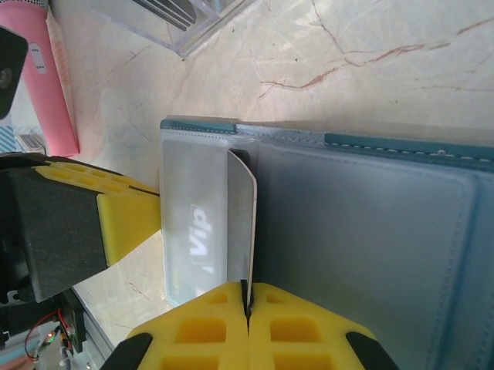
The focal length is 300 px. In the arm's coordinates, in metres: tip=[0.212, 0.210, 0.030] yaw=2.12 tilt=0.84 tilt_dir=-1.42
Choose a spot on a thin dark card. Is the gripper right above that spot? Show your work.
Thin dark card: pixel (243, 223)
Where the gripper would land: (289, 278)
Gap right in the picture ≈ -0.016 m
Gap up in the picture ≈ 0.018 m
Picture right, in the arm's axes = (cos(yaw), sin(yaw)) = (cos(2.12), sin(2.12)) = (-0.522, 0.853)
Picture up, in the arm's axes = (-sin(yaw), cos(yaw)) = (-0.853, -0.522)
Move = gap right × picture right + gap up × picture up = -0.016 × (-0.522, 0.853) + 0.018 × (-0.853, -0.522) = (-0.007, -0.023) m
New position = tip + move = (0.212, 0.210) + (-0.007, -0.023) = (0.205, 0.187) m
Length of the move = √((-0.007)² + (-0.023)²) = 0.024 m
Lined up (within 0.02 m)? 0.024 ≥ 0.02, so no
